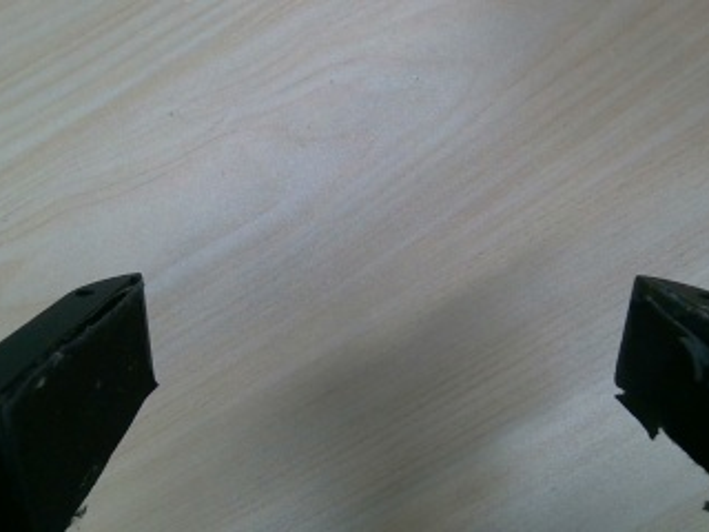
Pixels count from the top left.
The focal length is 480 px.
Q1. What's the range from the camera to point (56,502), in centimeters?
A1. Roughly 6.2 centimeters from the viewpoint.

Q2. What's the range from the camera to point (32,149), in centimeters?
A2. Roughly 15.5 centimeters from the viewpoint.

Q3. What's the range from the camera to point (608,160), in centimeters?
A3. Roughly 13.7 centimeters from the viewpoint.

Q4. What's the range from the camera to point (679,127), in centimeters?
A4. Roughly 13.7 centimeters from the viewpoint.

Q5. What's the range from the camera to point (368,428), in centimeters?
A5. Roughly 13.5 centimeters from the viewpoint.

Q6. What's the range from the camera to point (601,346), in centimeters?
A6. Roughly 13.1 centimeters from the viewpoint.

